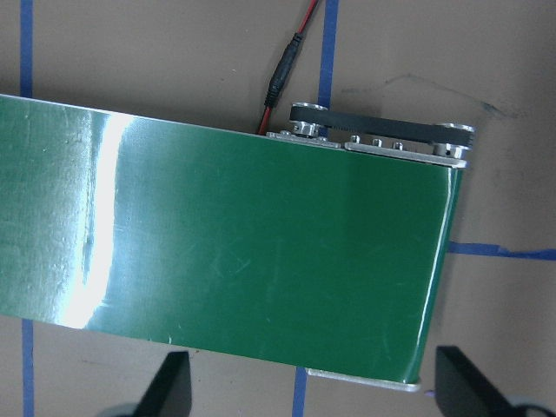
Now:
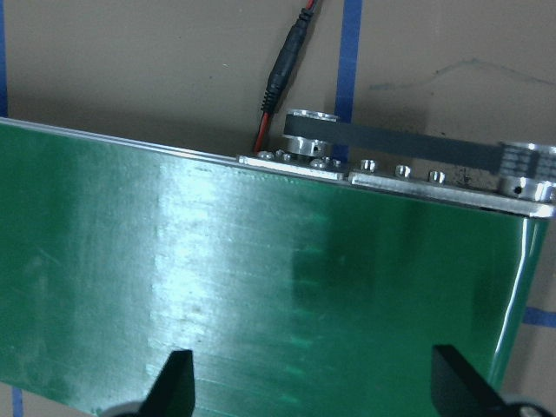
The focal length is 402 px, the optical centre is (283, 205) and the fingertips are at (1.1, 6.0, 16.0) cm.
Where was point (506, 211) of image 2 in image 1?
[440, 164]
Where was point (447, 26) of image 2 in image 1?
[392, 52]
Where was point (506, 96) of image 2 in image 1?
[430, 99]
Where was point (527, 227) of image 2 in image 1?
[451, 174]
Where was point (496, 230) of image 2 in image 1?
[434, 176]
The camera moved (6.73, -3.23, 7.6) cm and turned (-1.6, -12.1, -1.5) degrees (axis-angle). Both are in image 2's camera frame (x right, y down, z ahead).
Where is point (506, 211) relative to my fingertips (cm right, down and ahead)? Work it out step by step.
In image 1: (440, 164)
Lens distortion: small
Corrected for the turn = (440, 164) rotated by (1.6, 12.1, 1.5) degrees = (551, 153)
Parallax in y = 153 - 211 = -58 px
Pixels from centre = 153 - 205 = -52 px
Depth = (focal length * move down - pixels from centre * move ahead) / parallax = (402 * (-3.23) - (-52) * 7.6) / (-58) = (-1298.46 - (-395.2)) / (-58) = -903.26 / (-58) = 15.6 cm
Right of the camera = (x - centre x) * depth / focal length = (506 - 283) * 15.6 / 402 = 8.7 cm
Down from the camera = (y - centre y) * depth / focal length = (211 - 205) * 15.6 / 402 = 0.2 cm
From the fingertips = (right, down, depth) - fingertips = (8.7, 0.2, 15.6) - (1.1, 6.0, 16.0) = (7.6, -5.8, -0.4) cm
Between the fingers? no
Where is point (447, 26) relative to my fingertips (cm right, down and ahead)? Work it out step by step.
In image 1: (392, 52)
Lens distortion: small
Corrected for the turn = (392, 52) rotated by (1.6, 12.1, 1.5) degrees = (497, 29)
Parallax in x = 497 - 447 = 50 px
Pixels from centre = 497 - 283 = 214 px
Depth = (focal length * move right - pixels from centre * move ahead) / parallax = (402 * 6.73 - 214 * 7.6) / 50 = (2705.46 - 1626.4) / 50 = 1079.06 / 50 = 21.6 cm
Right of the camera = (x - centre x) * depth / focal length = (447 - 283) * 21.6 / 402 = 8.8 cm
Down from the camera = (y - centre y) * depth / focal length = (26 - 205) * 21.6 / 402 = -9.6 cm
From the fingertips = (right, down, depth) - fingertips = (8.8, -9.6, 21.6) - (1.1, 6.0, 16.0) = (7.7, -15.6, 5.6) cm
Between the fingers? no
